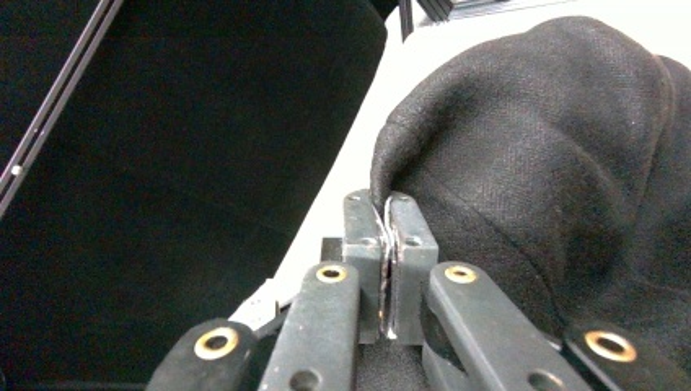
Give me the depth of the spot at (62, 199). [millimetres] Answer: 989 mm
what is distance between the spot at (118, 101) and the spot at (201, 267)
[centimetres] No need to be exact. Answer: 62 cm
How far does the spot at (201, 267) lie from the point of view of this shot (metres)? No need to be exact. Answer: 1.29 m
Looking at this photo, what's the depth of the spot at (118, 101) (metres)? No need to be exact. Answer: 1.00 m
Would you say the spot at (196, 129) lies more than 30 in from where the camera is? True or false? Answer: true
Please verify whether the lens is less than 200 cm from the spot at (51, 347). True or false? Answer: true
